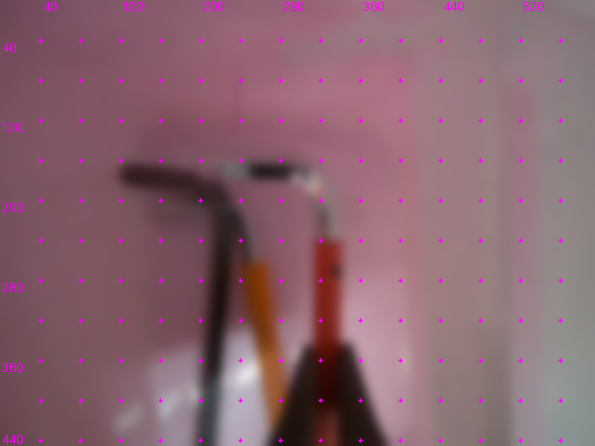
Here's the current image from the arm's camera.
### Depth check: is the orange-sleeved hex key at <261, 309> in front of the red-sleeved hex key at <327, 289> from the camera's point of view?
No

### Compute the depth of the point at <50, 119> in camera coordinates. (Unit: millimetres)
108mm

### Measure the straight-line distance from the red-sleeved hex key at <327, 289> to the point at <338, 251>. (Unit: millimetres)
12mm

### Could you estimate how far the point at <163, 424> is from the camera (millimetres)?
125mm

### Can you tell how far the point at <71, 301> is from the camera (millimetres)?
113mm

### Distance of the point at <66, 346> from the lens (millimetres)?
114mm

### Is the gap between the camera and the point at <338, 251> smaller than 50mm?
No

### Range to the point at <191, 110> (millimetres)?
116mm

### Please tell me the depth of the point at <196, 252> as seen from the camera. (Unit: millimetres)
121mm

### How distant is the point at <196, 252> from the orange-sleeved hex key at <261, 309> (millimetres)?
39mm

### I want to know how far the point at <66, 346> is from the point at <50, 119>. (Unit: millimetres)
86mm

